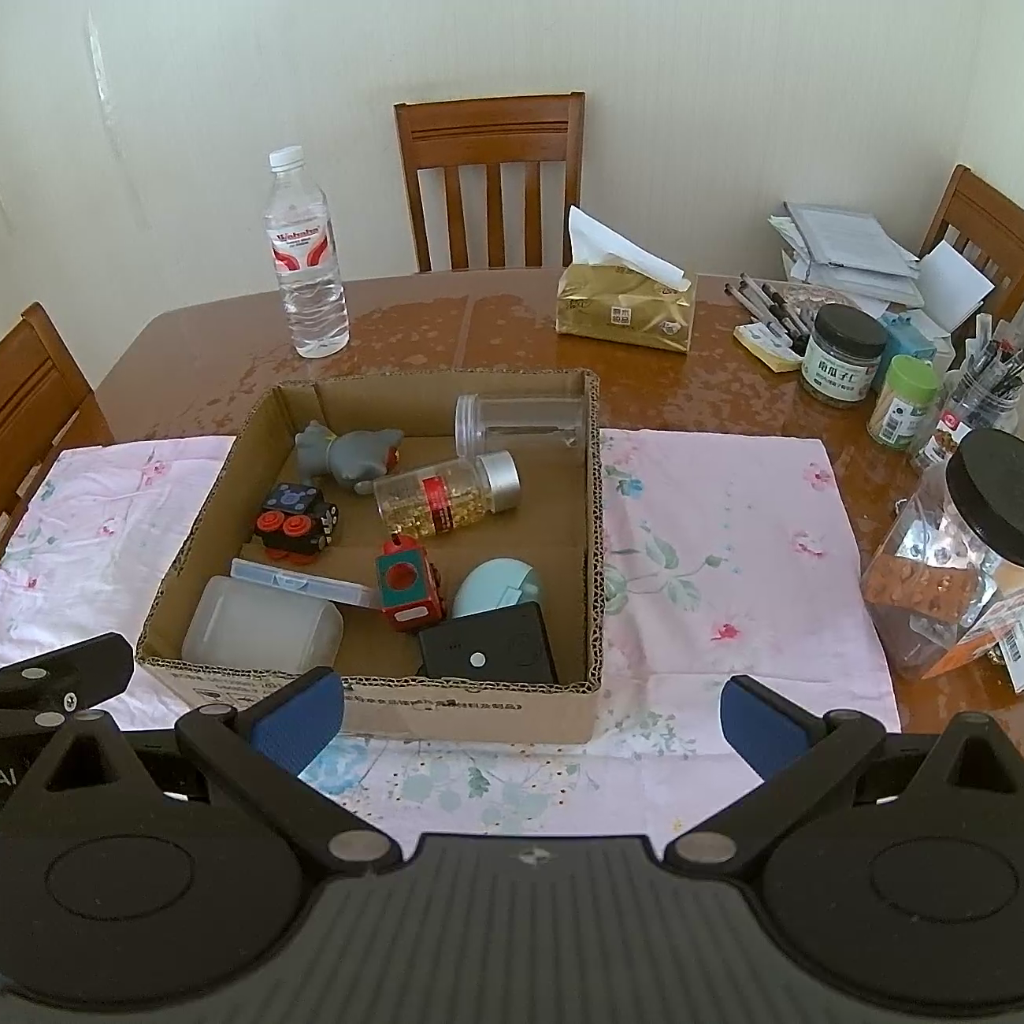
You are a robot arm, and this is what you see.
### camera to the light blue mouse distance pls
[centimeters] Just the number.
33

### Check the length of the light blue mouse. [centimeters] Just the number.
5

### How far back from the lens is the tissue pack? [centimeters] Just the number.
52

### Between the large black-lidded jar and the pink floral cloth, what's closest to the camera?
large black-lidded jar

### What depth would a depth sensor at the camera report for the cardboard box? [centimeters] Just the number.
32

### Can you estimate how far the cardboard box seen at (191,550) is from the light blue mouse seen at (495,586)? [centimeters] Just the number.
19

